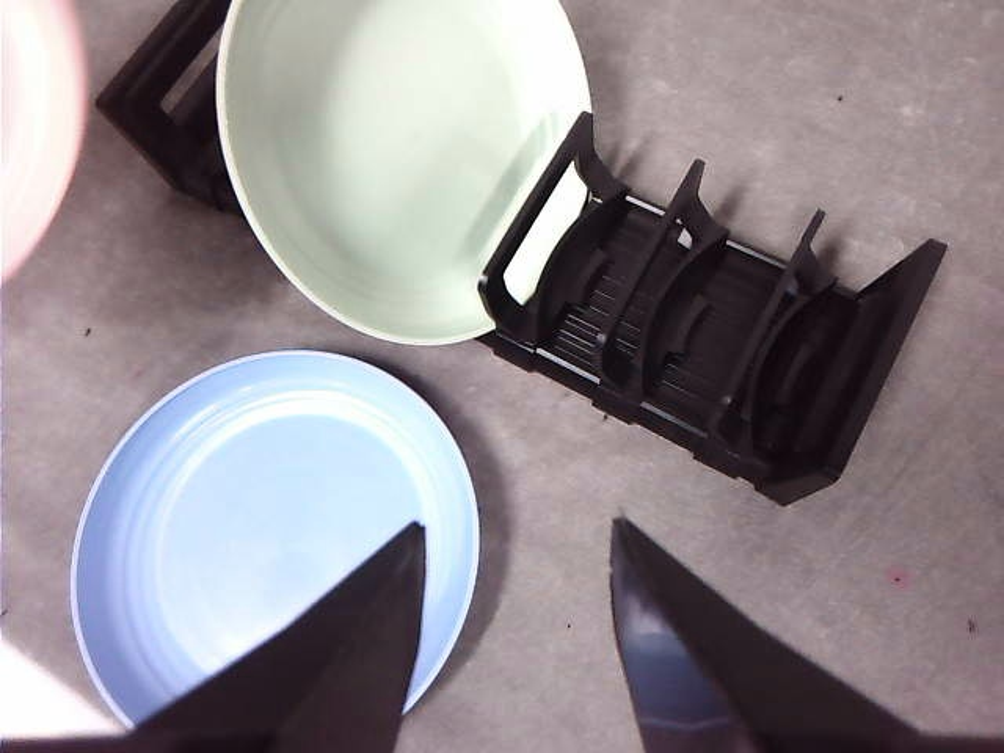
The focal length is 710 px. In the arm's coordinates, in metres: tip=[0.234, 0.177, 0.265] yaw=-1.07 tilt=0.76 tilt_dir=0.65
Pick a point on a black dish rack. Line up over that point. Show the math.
Black dish rack: pixel (723, 345)
Going straight down, the gripper lands at: (579, 615)
Error right in the picture ≈ 0.080 m
Error up in the picture ≈ 0.135 m
Picture right, in the arm's axes = (cos(yaw), sin(yaw)) = (cos(-1.07), sin(-1.07)) = (0.480, -0.877)
Picture up, in the arm's axes = (-sin(yaw), cos(yaw)) = (0.877, 0.480)
Move = error right × picture right + error up × picture up = 0.080 × (0.480, -0.877) + 0.135 × (0.877, 0.480) = (0.157, -0.005) m
Target = tip + move = (0.234, 0.177) + (0.157, -0.005) = (0.391, 0.172) m
Distance to move = √(0.157² + (-0.005)²) = 0.157 m
Lined up before the move (within 0.02 m)? 0.157 ≥ 0.02, so no
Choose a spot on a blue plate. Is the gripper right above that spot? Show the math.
Blue plate: pixel (273, 471)
Going straight down, the gripper lands at: (579, 615)
Error right in the picture ≈ -0.158 m
Error up in the picture ≈ 0.071 m
Picture right, in the arm's axes = (cos(yaw), sin(yaw)) = (cos(-1.07), sin(-1.07)) = (0.480, -0.877)
Picture up, in the arm's axes = (-sin(yaw), cos(yaw)) = (0.877, 0.480)
Move = error right × picture right + error up × picture up = -0.158 × (0.480, -0.877) + 0.071 × (0.877, 0.480) = (-0.014, 0.173) m
Target = tip + move = (0.234, 0.177) + (-0.014, 0.173) = (0.220, 0.350) m
Distance to move = √((-0.014)² + 0.173²) = 0.174 m
Lined up (within 0.02 m)? 0.174 ≥ 0.02, so no
